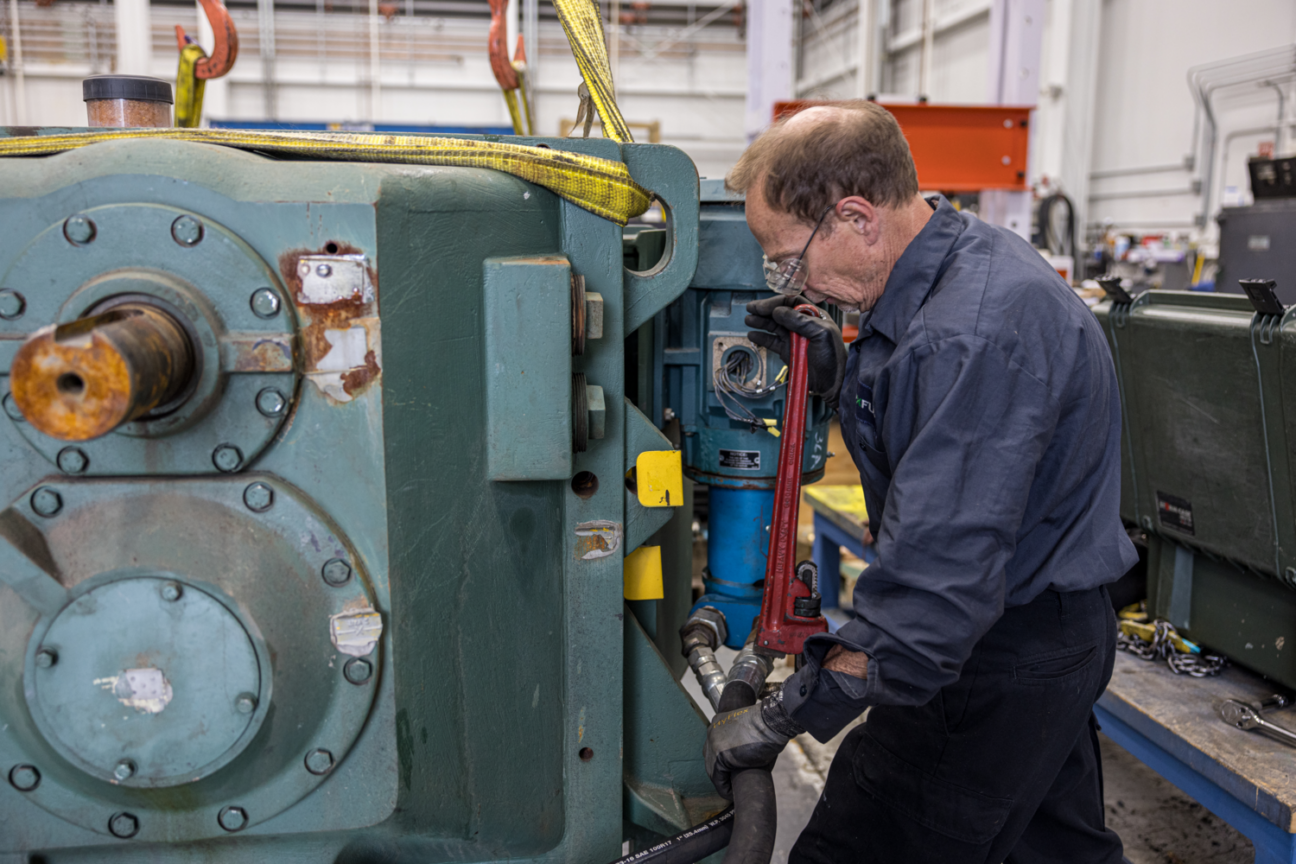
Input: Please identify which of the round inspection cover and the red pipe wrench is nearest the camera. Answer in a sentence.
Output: Between the round inspection cover and the red pipe wrench, the lens is nearest to the round inspection cover.
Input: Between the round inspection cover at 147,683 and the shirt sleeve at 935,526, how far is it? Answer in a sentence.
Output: The distance of the shirt sleeve at 935,526 from the round inspection cover at 147,683 is about 0.98 metres.
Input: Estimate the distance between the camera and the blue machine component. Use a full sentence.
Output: The distance between the camera and the blue machine component comes out to 1.90 metres.
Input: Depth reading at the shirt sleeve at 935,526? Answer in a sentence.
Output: Looking through the camera, the shirt sleeve at 935,526 is about 1.46 metres away.
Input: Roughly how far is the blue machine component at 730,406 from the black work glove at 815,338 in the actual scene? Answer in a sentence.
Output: The distance of the blue machine component at 730,406 from the black work glove at 815,338 is about 0.18 metres.
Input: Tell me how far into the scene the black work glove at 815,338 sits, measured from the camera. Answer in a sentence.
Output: The distance between the lens and the black work glove at 815,338 is 1.84 metres.
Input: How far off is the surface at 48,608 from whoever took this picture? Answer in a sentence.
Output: The camera is separated from the surface at 48,608 by 1.42 metres.
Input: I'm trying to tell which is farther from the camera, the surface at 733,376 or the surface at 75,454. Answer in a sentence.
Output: Seen from the camera, of the surface at 733,376 and the surface at 75,454 the further one is the surface at 733,376.
